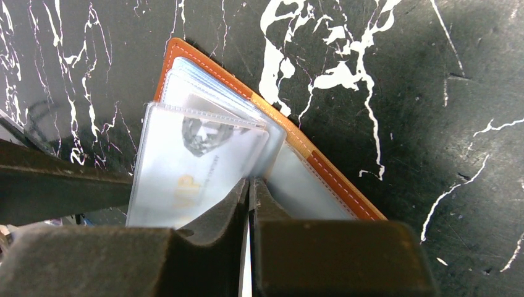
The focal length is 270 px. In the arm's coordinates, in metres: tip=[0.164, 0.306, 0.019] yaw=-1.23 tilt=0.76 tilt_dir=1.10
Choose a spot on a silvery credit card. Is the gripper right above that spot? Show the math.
Silvery credit card: at (201, 146)
Spot straight below the gripper: (255, 178)
Error right in the image ~ -0.008 m
Error up in the image ~ 0.027 m
Image right, in the arm's axes = (cos(yaw), sin(yaw)) = (cos(-1.23), sin(-1.23)) = (0.334, -0.942)
Image up, in the arm's axes = (-sin(yaw), cos(yaw)) = (0.942, 0.334)
Move = error right * image right + error up * image up = -0.008 * (0.334, -0.942) + 0.027 * (0.942, 0.334) = (0.023, 0.017) m
New position = tip + move = (0.164, 0.306) + (0.023, 0.017) = (0.187, 0.323) m
Distance to move = sqrt(0.023**2 + 0.017**2) = 0.029 m
Lined up (within 0.02 m)? 0.029 >= 0.02, so no
